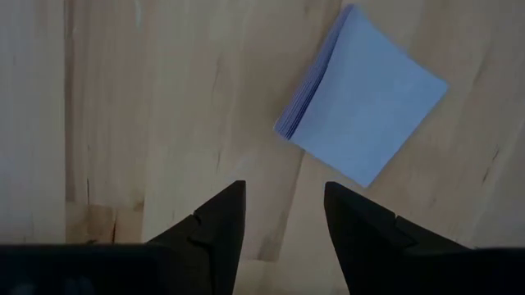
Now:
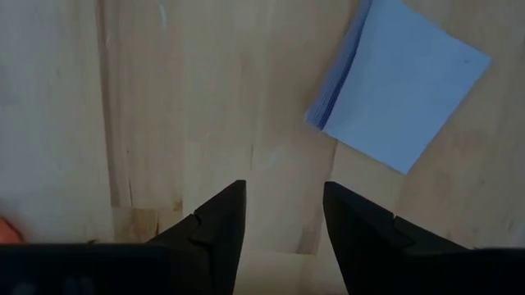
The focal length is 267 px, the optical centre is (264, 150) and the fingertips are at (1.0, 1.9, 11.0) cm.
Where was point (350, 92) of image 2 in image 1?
[319, 105]
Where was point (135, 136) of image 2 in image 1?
[98, 132]
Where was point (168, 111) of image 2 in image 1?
[135, 109]
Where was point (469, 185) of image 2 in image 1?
[423, 203]
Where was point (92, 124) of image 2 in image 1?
[51, 116]
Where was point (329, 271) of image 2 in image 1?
[289, 278]
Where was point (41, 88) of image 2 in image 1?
out of view
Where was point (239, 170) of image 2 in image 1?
[205, 174]
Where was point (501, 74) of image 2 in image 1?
[456, 101]
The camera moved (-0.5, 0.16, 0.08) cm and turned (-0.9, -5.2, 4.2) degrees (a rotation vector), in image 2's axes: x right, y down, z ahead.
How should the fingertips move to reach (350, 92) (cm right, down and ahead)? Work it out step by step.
Match in image 1: (319, 105)
Lens distortion: small
Without the rotation = (319, 105) rotated by (0.9, 5.2, -4.2) degrees = (341, 95)
Shift in x = 341 − 350 = -9 px, too small to triangulate
Depth ≈ 14.9 cm
Right of the camera = (x − centre x) × depth / focal length = (350 − 264) × 14.9 / 267 = 4.8 cm
Down from the camera = (y − centre y) × depth / focal length = (92 − 150) × 14.9 / 267 = -3.2 cm
Offset = (right, down, depth) − fingertips = (4.8, -3.2, 14.9) − (1.0, 1.9, 11.0) = (3.8, -5.1, 3.9) cm
Between the fingers? no
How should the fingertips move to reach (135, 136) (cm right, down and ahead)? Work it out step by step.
Match in image 1: (98, 132)
Lens distortion: small
Without the rotation = (98, 132) rotated by (0.9, 5.2, -4.2) degrees = (129, 140)
Shift in x = 129 − 135 = -6 px, too small to triangulate
Depth ≈ 15.8 cm
Right of the camera = (x − centre x) × depth / focal length = (135 − 264) × 15.8 / 267 = -7.6 cm
Down from the camera = (y − centre y) × depth / focal length = (136 − 150) × 15.8 / 267 = -0.8 cm
Offset = (right, down, depth) − fingertips = (-7.6, -0.8, 15.8) − (1.0, 1.9, 11.0) = (-8.6, -2.7, 4.8) cm
Between the fingers? no
